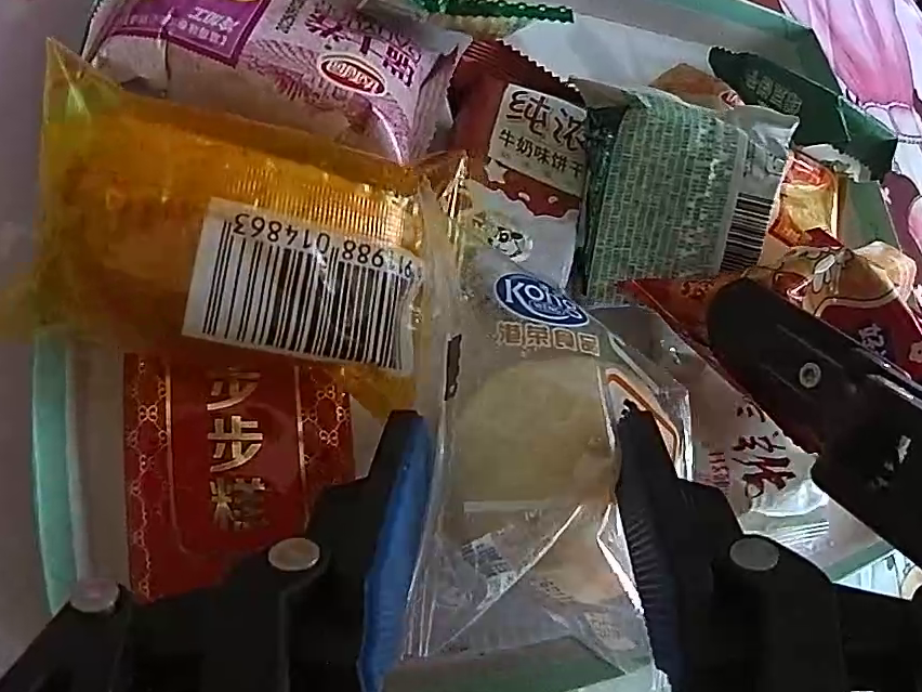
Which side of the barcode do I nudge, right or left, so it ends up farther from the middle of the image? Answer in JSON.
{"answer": "right"}
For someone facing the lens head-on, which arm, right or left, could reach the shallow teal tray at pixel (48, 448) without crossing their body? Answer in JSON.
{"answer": "right"}
